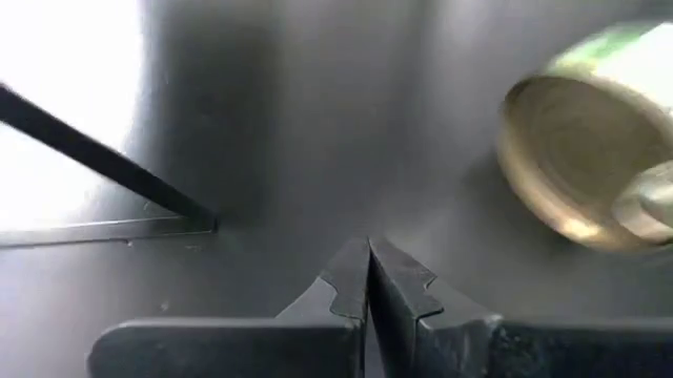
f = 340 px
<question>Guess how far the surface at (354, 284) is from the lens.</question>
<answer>0.071 m.</answer>
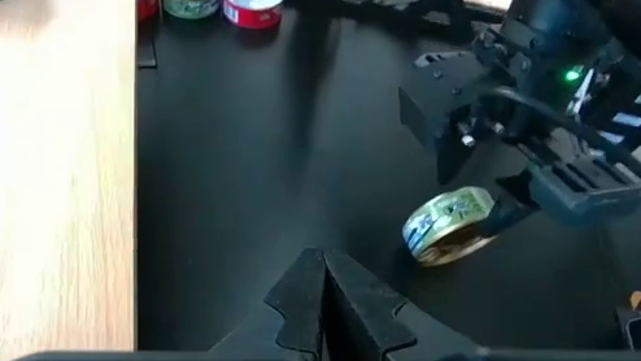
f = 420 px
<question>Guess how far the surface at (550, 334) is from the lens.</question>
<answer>0.409 m.</answer>
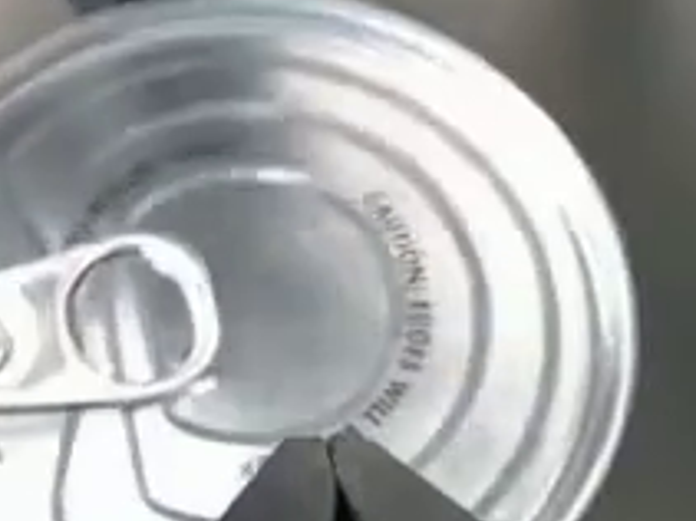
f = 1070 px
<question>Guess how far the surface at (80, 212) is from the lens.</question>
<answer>0.117 m.</answer>
